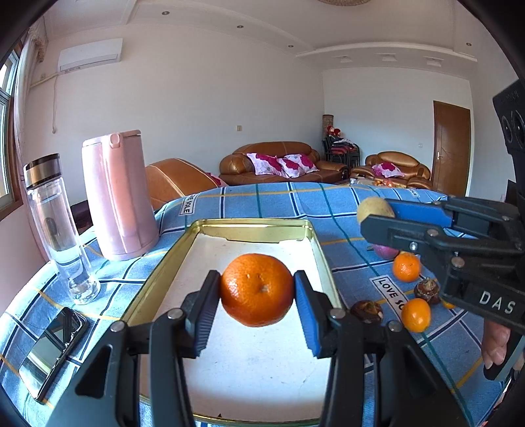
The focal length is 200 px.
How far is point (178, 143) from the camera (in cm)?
221.7
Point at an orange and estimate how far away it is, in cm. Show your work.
Pixel: (258, 289)
Edges: (220, 290), (294, 290)
Size in the image = 294 − 220 = 74 px
True size ≈ 4.1 cm
Depth = focal length × true size / size in the image = 200 × 4.1 / 74 = 11.1 cm
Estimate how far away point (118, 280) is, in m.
0.25
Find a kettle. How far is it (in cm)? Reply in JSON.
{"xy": [123, 215], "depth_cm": 24.4}
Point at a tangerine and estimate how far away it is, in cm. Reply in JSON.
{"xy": [407, 264], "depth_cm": 21.7}
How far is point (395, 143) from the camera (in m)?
3.08
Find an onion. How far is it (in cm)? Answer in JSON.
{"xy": [385, 252], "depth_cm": 26.3}
